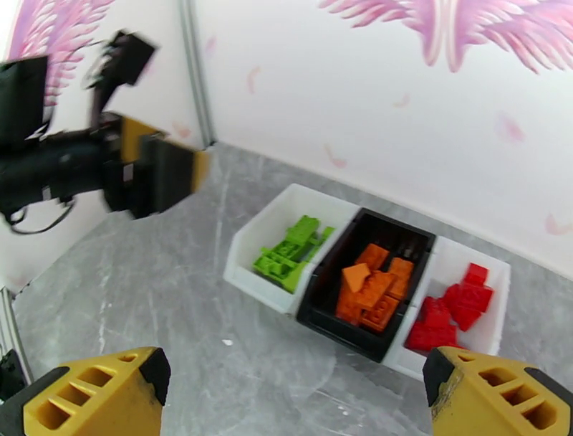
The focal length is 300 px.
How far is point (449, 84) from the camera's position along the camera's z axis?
0.40 m

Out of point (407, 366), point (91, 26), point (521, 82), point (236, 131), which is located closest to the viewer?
point (407, 366)

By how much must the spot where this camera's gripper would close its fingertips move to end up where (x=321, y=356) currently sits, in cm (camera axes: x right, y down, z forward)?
(3.2, 12.0, 25.7)

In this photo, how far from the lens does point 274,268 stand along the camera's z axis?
1.383 ft

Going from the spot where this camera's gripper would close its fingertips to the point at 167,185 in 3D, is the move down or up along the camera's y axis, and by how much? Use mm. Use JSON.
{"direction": "up", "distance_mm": 76}

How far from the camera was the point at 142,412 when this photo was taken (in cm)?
6.7

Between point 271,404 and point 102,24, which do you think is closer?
point 271,404

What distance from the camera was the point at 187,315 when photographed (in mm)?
398

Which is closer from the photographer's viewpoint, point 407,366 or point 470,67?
point 407,366

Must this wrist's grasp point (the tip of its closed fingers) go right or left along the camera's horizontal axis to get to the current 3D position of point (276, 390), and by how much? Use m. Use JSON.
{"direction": "left", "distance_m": 0.023}

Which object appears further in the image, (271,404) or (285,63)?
(285,63)

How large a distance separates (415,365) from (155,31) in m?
0.83

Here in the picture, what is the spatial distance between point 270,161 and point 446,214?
0.41 m

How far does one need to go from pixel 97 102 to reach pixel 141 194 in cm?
10.0

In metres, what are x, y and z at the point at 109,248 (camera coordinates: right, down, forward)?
(-0.365, 0.056, 0.509)

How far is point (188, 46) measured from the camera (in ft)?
2.13

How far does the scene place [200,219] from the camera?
557mm

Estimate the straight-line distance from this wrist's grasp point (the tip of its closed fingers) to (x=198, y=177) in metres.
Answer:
0.19

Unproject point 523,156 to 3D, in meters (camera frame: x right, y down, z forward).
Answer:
(0.377, -0.104, 0.370)

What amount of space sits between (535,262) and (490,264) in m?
0.21

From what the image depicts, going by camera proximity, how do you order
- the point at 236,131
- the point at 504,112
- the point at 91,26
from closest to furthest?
the point at 504,112 → the point at 91,26 → the point at 236,131

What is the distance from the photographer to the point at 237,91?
68.7 cm

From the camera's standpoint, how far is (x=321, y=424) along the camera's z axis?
0.28 metres

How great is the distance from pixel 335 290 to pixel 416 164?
0.923 ft

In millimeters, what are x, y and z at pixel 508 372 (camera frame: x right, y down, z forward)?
(63, 45, 61)

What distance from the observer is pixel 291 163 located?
704 mm

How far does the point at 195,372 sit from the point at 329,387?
0.17 metres
